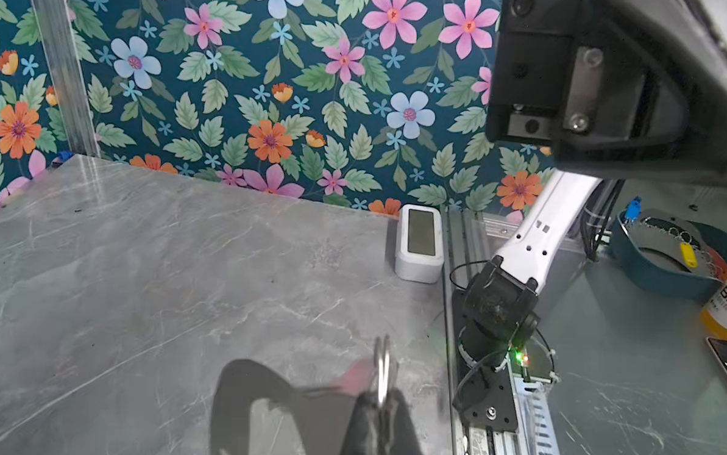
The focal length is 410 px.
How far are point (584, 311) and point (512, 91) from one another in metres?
0.63

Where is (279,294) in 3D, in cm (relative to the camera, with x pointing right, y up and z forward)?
(-12.3, -8.9, 62.3)

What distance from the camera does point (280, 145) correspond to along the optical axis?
31.52 inches

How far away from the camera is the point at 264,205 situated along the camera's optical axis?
76.2 centimetres

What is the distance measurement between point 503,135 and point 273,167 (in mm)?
706

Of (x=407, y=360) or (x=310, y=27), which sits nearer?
(x=407, y=360)

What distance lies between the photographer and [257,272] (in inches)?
25.35

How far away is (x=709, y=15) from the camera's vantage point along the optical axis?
10.4 cm

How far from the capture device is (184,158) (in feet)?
2.77

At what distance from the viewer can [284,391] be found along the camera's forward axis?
519 mm

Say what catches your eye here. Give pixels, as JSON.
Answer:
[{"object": "small silver keyring", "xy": [383, 368]}]

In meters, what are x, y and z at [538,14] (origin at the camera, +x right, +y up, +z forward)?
(0.065, 0.074, 0.143)

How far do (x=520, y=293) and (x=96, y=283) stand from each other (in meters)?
0.56

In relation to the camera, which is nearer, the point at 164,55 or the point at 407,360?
the point at 407,360

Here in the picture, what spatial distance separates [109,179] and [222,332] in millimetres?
388

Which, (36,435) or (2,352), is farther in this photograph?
(2,352)

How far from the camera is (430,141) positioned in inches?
29.76

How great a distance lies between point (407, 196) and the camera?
837 millimetres
